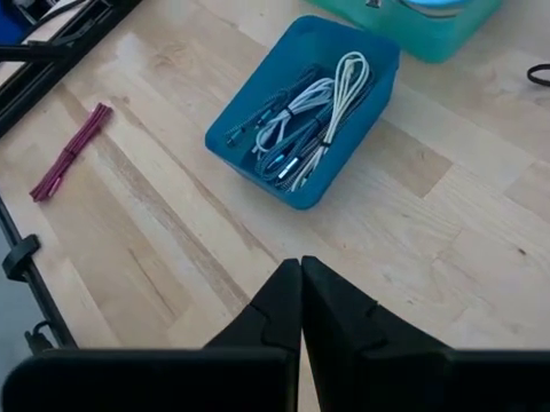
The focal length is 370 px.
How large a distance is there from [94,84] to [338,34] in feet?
1.29

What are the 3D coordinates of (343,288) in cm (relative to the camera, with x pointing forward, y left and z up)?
(8.2, -1.5, -1.8)

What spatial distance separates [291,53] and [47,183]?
384 millimetres

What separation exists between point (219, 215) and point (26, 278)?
11.07 inches

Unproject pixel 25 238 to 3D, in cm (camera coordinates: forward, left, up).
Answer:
(48.9, 33.9, -4.4)

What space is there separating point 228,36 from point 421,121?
29.8 cm

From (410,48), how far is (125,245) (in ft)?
1.32

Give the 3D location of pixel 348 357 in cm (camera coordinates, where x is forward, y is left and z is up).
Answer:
(6.3, -1.2, -2.5)

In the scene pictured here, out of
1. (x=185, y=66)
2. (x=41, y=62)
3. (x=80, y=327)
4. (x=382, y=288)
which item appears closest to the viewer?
(x=382, y=288)

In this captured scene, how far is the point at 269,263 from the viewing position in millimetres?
386

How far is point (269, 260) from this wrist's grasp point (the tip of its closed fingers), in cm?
28.1

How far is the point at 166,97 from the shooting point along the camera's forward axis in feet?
1.70

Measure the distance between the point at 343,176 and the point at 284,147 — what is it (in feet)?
0.23

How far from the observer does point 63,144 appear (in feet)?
1.79

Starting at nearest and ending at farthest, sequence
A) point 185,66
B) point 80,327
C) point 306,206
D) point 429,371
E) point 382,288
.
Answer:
1. point 429,371
2. point 382,288
3. point 306,206
4. point 80,327
5. point 185,66

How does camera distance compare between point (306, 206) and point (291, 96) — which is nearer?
point (306, 206)

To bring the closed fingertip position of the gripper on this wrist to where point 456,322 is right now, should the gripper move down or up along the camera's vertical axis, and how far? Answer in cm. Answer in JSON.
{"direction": "down", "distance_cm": 8.0}

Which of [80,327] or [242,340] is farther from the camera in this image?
[80,327]

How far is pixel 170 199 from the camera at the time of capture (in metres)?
0.45

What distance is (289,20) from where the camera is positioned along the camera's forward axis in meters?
0.50

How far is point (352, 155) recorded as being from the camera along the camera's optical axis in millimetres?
405

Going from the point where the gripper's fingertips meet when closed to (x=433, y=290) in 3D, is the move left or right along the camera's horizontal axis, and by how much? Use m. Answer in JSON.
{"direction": "right", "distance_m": 0.135}

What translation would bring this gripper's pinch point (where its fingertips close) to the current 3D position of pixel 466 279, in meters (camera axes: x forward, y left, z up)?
(0.221, -0.161, -0.046)

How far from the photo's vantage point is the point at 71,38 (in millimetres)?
593

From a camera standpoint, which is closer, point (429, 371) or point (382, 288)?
point (429, 371)

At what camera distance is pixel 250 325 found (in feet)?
0.21

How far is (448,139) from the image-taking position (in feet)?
1.25
